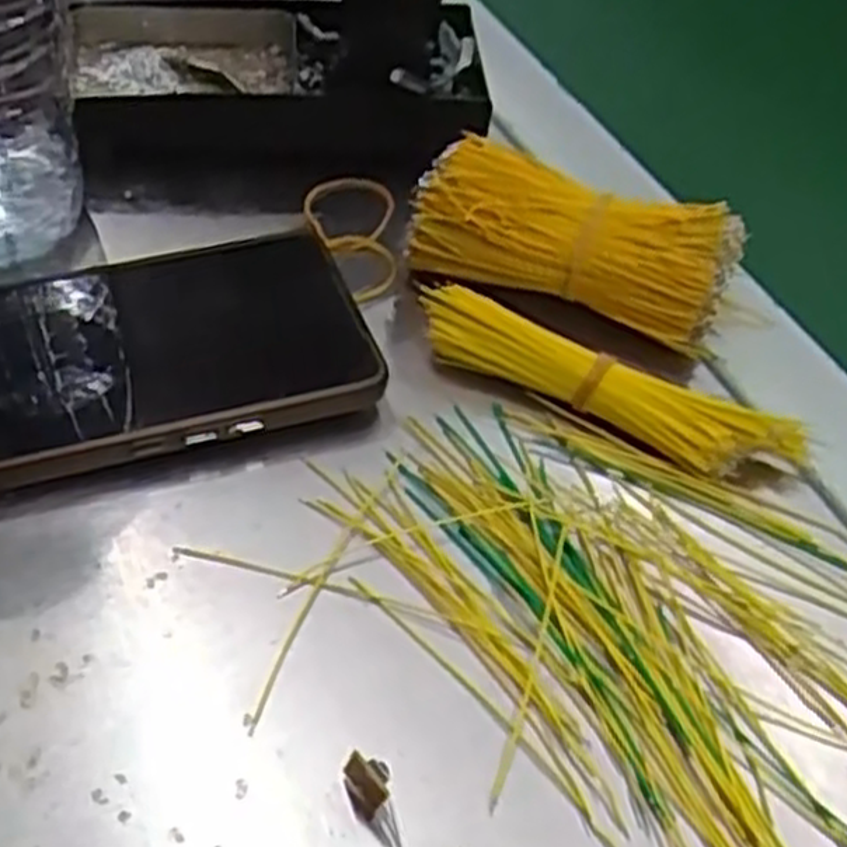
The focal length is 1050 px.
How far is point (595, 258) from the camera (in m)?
0.32
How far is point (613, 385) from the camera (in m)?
0.30
